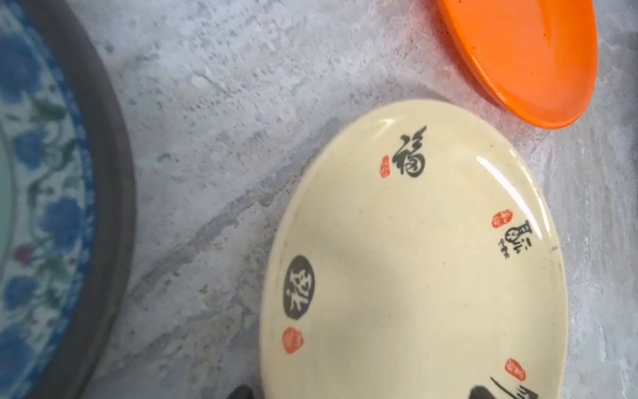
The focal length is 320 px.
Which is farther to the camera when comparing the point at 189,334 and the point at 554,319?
the point at 554,319

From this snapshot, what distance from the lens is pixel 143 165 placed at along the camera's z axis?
0.326 ft

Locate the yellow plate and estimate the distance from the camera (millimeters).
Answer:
(409, 281), 131 millimeters

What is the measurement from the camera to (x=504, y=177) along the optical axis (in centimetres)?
14.8

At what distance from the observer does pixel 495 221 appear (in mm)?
152

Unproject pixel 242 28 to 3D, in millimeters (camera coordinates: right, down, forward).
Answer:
(-24, -54, 117)

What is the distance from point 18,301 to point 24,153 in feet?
0.103

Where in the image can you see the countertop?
[219, 86]

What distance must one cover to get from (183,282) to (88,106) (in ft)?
0.153

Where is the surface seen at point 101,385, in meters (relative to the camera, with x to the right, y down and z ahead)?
(-0.054, 0.044, 0.088)

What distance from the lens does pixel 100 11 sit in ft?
0.334

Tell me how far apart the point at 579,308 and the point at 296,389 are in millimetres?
192

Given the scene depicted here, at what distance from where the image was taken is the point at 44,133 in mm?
85

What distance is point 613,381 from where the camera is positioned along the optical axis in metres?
0.186

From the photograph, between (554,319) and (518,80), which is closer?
(554,319)

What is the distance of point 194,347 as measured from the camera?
97 mm

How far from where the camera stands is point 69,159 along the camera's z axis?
8.5 centimetres

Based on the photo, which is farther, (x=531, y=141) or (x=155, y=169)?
(x=531, y=141)

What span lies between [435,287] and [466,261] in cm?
2.3
